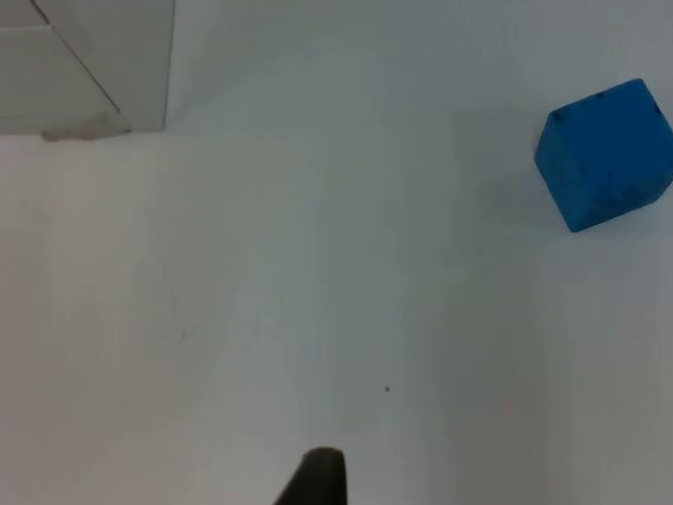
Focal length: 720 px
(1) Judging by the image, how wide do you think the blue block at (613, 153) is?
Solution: 6.7 cm
